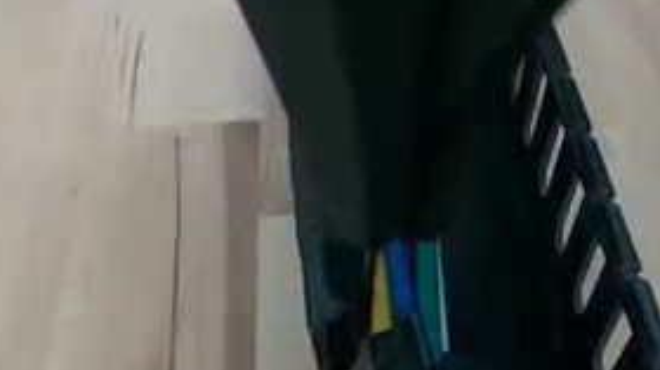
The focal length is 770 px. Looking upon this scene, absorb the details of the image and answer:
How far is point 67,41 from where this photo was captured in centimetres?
31.9

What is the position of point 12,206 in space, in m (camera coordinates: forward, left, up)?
(0.272, 0.110, -0.008)

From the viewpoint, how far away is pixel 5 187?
0.277 metres

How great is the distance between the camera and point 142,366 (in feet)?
0.768

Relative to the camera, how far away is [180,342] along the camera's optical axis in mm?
238

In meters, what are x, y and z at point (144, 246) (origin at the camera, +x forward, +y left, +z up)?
(0.259, 0.062, -0.021)

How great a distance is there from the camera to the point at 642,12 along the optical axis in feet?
1.006

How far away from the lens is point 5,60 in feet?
1.032

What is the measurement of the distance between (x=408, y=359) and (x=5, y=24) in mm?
282

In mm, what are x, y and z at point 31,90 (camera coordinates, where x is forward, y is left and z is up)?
(304, 115, 36)

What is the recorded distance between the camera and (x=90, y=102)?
11.74 inches

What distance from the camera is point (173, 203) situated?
0.268 m

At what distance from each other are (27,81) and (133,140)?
0.180ft

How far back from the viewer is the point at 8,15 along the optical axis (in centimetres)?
33.0

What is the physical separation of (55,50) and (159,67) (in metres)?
0.045
